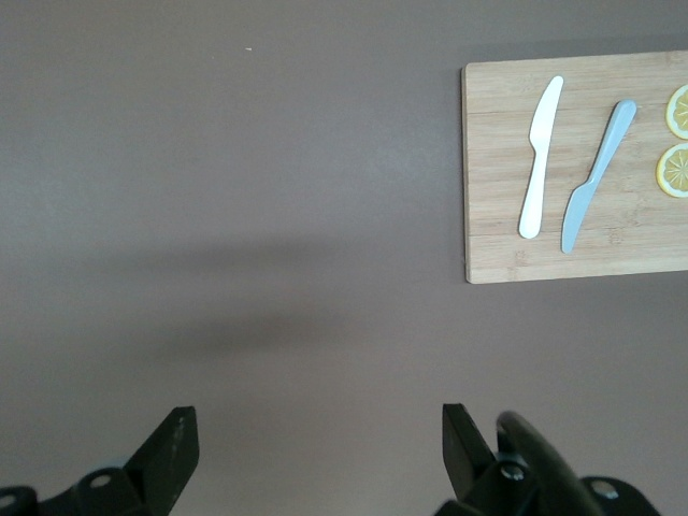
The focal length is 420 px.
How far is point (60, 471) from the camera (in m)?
0.504
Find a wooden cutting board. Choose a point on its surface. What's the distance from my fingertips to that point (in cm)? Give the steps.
Where the fingertips would meet: at (319, 411), depth ≈ 16.4 cm
Wooden cutting board: at (634, 230), depth ≈ 46.4 cm
Forward = object depth - fingertip depth = 46.4 - 16.4 = 30.0 cm
Right of the fingertips ≈ 33.5 cm
Down from the fingertips ≈ -9.3 cm
Straight-line distance = √(forward² + right² + down²) = √(30.0² + 33.5² + (-9.3)²) = 45.9 cm
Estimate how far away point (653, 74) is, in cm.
44.0
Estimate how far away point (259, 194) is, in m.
0.463
